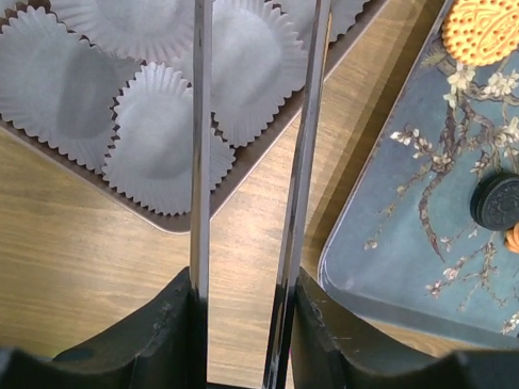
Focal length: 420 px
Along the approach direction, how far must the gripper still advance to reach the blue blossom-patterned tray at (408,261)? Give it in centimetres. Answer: 10.4 cm
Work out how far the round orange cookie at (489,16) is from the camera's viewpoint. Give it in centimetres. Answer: 24.6 cm
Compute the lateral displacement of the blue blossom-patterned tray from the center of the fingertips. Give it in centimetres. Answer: right 13.0 cm
